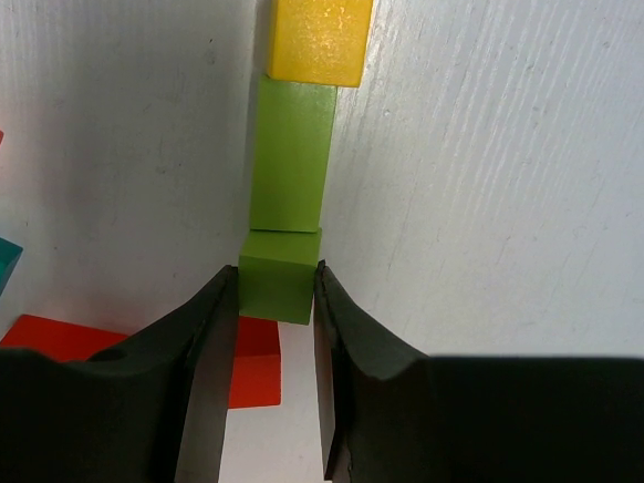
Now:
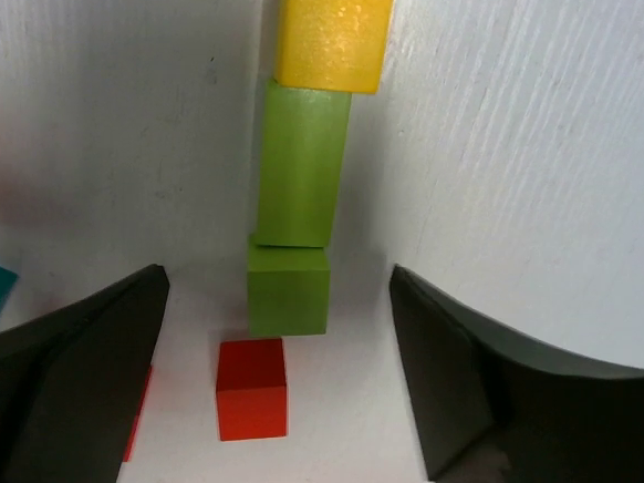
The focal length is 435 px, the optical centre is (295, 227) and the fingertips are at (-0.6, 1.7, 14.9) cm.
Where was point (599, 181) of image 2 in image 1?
[572, 160]
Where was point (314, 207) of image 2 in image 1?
[304, 193]
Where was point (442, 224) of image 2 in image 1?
[427, 200]
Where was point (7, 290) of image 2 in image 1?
[12, 262]
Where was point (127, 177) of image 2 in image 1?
[130, 153]
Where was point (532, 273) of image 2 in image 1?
[512, 249]
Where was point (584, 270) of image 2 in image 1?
[561, 248]
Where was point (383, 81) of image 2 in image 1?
[370, 65]
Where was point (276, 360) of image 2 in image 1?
[270, 337]
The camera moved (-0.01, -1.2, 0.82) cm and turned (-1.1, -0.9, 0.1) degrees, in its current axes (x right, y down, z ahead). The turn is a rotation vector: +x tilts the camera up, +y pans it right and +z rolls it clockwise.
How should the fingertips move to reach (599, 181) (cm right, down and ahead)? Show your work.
Match in image 1: (572, 160)
Lens distortion: small
Without the rotation = (572, 160) rotated by (1.1, 0.9, -0.1) degrees = (582, 150)
Disparity in y = 150 - 181 = -31 px
Pixels from centre = 150 - 227 = -77 px
Depth = (focal length · move down - pixels from centre · move ahead) / disparity = (435 · (-1.2) - (-77) · 0.82) / (-31) = (-522 - (-63.14)) / (-31) = -458.86 / (-31) = 14.8 cm
Right of the camera ≈ 10.5 cm
Down from the camera ≈ -1.6 cm
From the fingertips = (right, down, depth) - fingertips = (10.5, -1.6, 14.8) - (-0.6, 1.7, 14.9) = (11.1, -3.3, -0.1) cm
Would the fingertips close on that exact spot? no
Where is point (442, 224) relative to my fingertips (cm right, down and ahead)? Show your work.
Match in image 1: (427, 200)
Lens distortion: small
Without the rotation = (427, 200) rotated by (1.1, 0.9, -0.1) degrees = (435, 191)
Disparity in y = 191 - 224 = -33 px
Pixels from centre = 191 - 227 = -36 px
Depth = (focal length · move down - pixels from centre · move ahead) / disparity = (435 · (-1.2) - (-36) · 0.82) / (-33) = (-522 - (-29.52)) / (-33) = -492.48 / (-33) = 14.9 cm
Right of the camera = (x - centre x) · depth / focal length = (442 - 295) · 14.9 / 435 = 5.0 cm
Down from the camera = (y - centre y) · depth / focal length = (224 - 227) · 14.9 / 435 = -0.1 cm
From the fingertips = (right, down, depth) - fingertips = (5.0, -0.1, 14.9) - (-0.6, 1.7, 14.9) = (5.6, -1.8, 0.0) cm
Would the fingertips close on that exact spot? no
